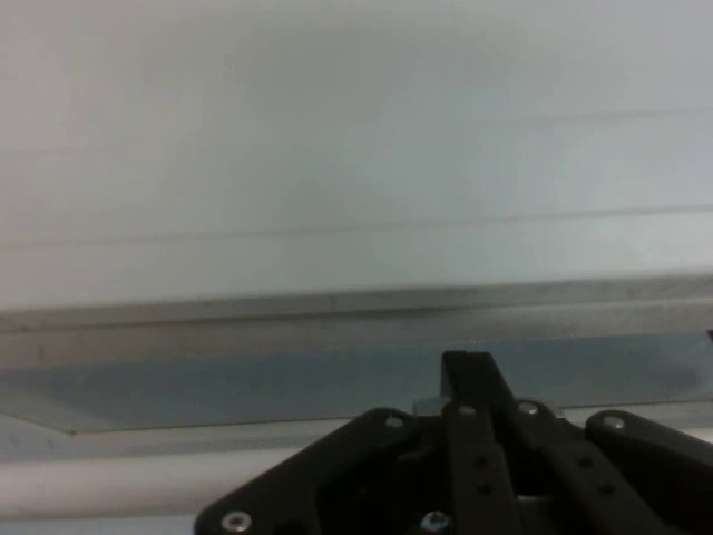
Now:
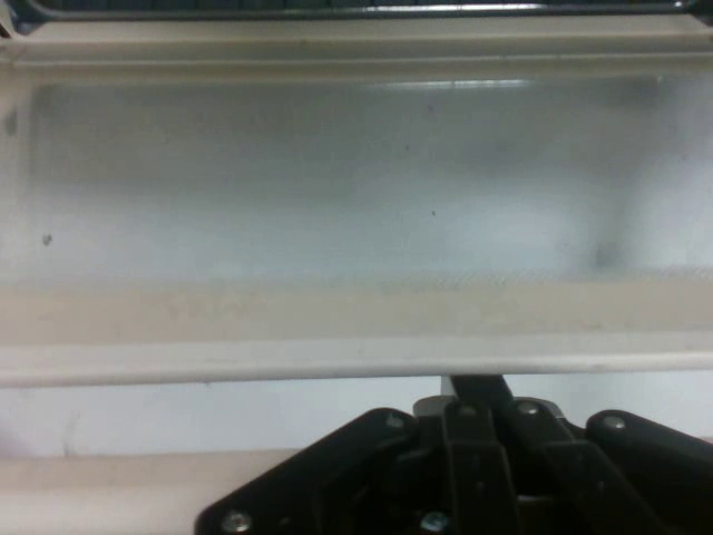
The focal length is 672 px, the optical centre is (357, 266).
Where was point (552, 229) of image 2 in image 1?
out of view
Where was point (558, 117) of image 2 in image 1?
hidden
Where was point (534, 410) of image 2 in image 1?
on the gripper
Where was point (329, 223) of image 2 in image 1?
out of view
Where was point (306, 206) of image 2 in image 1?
out of view
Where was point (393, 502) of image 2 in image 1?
moved
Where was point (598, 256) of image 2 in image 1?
out of view
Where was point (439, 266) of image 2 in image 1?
out of view
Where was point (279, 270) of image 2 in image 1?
out of view
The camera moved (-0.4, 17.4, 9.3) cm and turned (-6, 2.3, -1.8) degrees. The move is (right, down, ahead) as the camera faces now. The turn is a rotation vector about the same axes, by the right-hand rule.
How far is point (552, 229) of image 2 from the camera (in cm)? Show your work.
Same point in image 1: out of view, so can't triangulate
Estimated depth ≈ 37.3 cm
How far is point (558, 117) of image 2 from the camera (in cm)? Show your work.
Same point in image 1: hidden, so can't triangulate
Estimated depth ≈ 39.1 cm
